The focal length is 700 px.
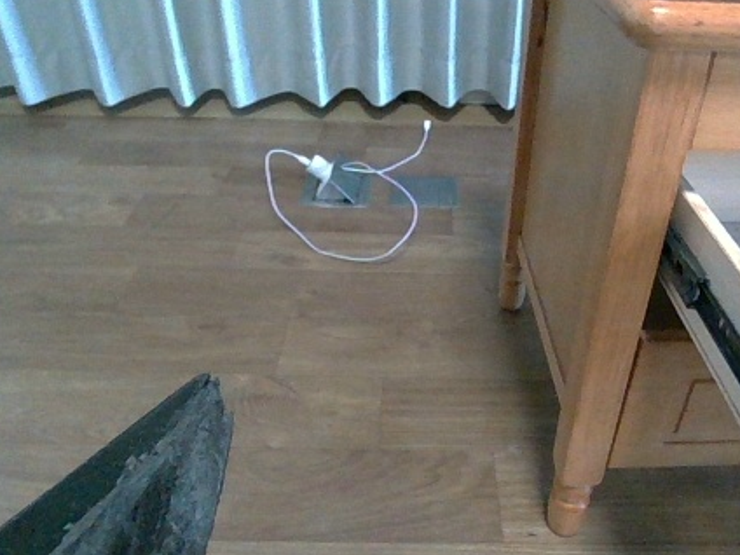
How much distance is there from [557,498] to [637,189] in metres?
0.345

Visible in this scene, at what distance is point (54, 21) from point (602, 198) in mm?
1292

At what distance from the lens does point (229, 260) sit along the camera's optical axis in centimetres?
109.6

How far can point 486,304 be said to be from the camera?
0.993 metres

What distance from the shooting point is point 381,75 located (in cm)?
146.3

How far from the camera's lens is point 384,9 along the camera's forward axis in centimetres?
138.3

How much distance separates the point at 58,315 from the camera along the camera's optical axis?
39.26 inches

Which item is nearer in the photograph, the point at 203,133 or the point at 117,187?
the point at 117,187

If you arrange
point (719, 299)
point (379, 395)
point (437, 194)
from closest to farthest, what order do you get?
point (719, 299)
point (379, 395)
point (437, 194)

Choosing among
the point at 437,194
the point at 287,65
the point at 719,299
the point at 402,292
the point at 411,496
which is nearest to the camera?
the point at 719,299

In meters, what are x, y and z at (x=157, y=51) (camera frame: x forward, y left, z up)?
(1.422, 0.420, 0.451)

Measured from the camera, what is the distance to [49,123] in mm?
1548

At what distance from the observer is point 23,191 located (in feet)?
4.242

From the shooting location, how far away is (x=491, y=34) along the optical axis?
142.3 centimetres

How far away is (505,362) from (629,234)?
0.459 m

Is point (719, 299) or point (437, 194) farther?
point (437, 194)

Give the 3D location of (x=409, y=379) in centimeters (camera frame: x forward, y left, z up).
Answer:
(87.4, -5.0, -12.7)

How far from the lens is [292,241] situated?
1.140 m

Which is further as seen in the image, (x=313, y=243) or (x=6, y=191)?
(x=6, y=191)

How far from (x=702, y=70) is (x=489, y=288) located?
0.657 meters

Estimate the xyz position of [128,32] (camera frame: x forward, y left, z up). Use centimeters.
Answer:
(140.3, 47.2, 48.2)

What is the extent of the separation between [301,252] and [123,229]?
0.304 metres

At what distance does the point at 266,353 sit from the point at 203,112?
32.21 inches
